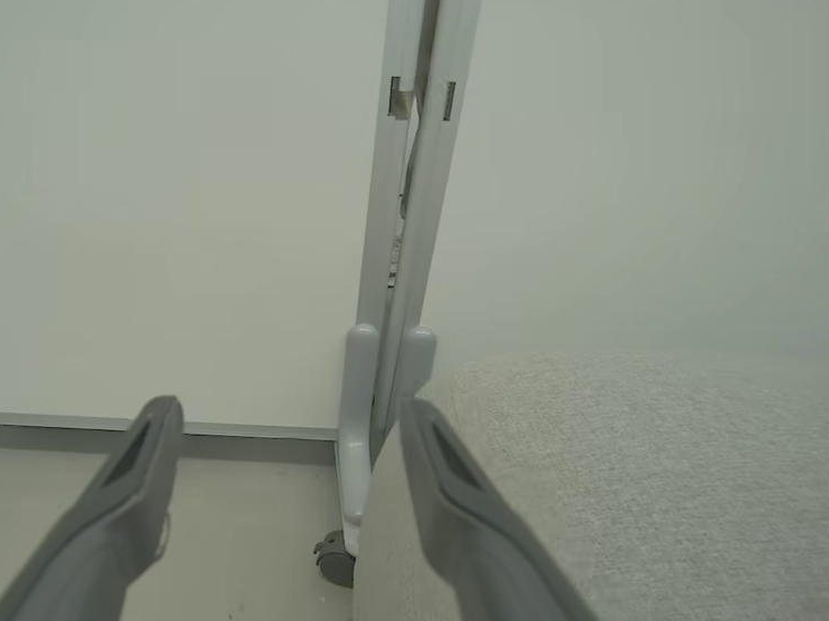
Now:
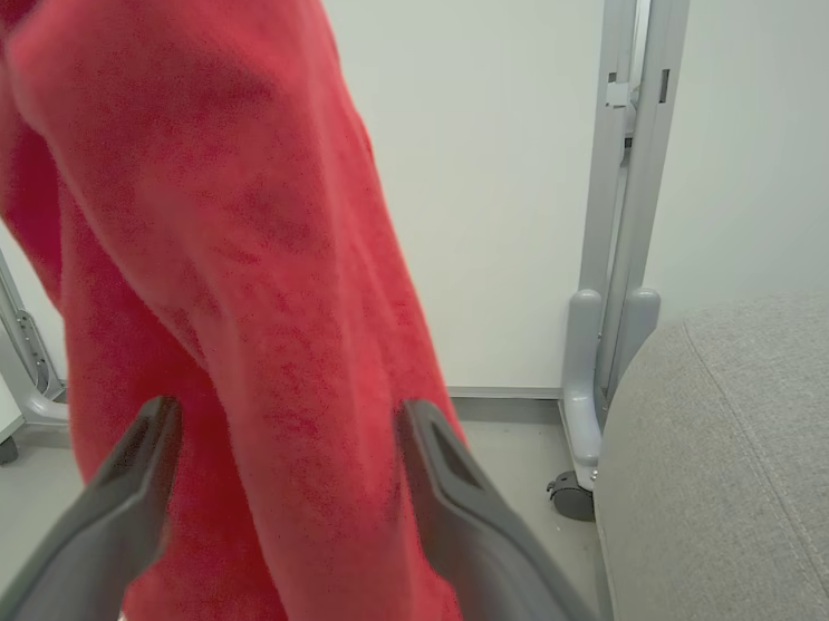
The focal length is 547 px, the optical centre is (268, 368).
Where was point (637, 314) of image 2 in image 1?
[413, 355]
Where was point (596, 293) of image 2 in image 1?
[373, 329]
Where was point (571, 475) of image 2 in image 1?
[339, 536]
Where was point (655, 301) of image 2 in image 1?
[431, 342]
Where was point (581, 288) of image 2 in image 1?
[359, 322]
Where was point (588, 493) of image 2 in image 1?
[352, 560]
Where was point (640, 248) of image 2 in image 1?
[418, 282]
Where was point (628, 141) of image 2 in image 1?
[410, 160]
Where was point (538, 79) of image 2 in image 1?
[317, 71]
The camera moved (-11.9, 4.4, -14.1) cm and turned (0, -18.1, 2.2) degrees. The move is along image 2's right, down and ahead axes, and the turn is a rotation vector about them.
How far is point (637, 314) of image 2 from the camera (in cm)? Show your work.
Match in image 1: (413, 355)
Lens distortion: small
Without the rotation = (413, 355) rotated by (0, 18.1, -2.2) degrees = (622, 343)
Parallax in y = 343 − 314 = 29 px
Pixels from centre = 343 − 368 = -25 px
Depth = (focal length × move down − pixels from centre × move ahead) / parallax = (547 × 4.4 − (-25) × (-14.1)) / 29 = (2406.8 − 352.5) / 29 = 2054.3 / 29 = 70.8 cm
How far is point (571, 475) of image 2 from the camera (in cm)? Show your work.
Match in image 1: (339, 536)
Lens distortion: small
Without the rotation = (339, 536) rotated by (0, 18.1, -2.2) degrees = (536, 546)
Parallax in y = 546 − 475 = 71 px
Pixels from centre = 546 − 368 = 178 px
Depth = (focal length × move down − pixels from centre × move ahead) / parallax = (547 × 4.4 − 178 × (-14.1)) / 71 = (2406.8 − (-2509.8)) / 71 = 4916.6 / 71 = 69.2 cm
